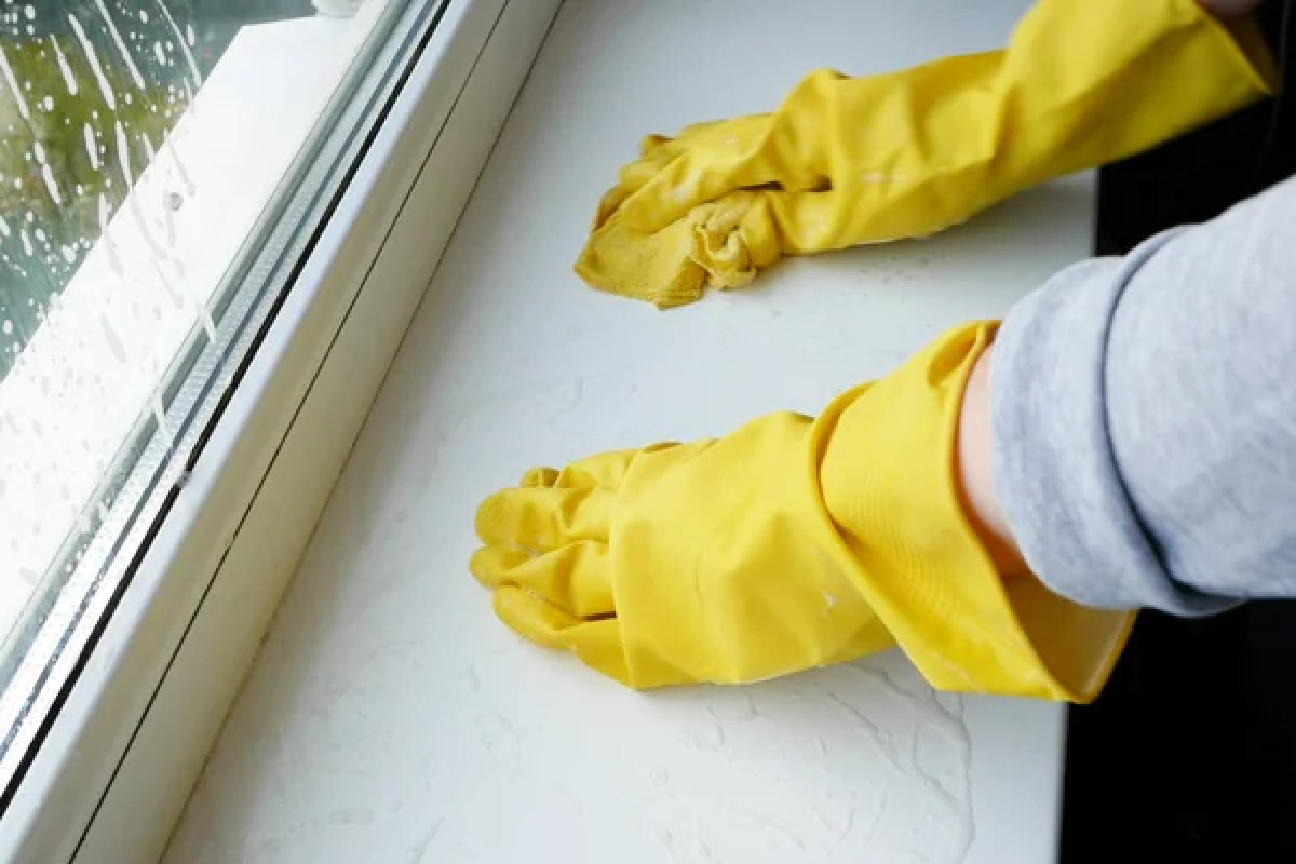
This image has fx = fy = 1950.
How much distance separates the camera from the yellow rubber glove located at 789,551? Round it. Somewhere near 74cm.
